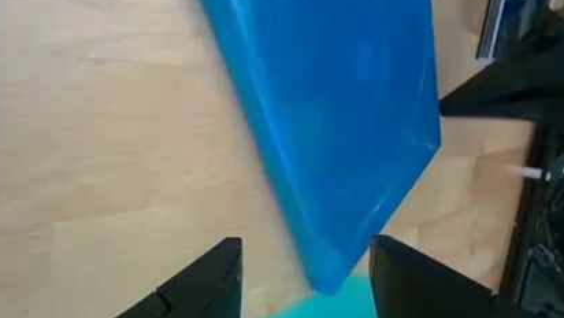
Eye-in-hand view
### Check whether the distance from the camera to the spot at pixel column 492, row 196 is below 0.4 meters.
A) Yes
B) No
B

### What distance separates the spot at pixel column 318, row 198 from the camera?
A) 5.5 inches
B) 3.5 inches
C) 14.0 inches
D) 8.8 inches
D

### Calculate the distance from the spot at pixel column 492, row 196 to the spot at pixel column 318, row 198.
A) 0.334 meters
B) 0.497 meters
A

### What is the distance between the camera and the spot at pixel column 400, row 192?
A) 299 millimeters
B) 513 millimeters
A

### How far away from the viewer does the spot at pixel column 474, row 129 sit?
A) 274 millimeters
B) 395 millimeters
B

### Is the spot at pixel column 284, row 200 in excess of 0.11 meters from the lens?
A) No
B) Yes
B

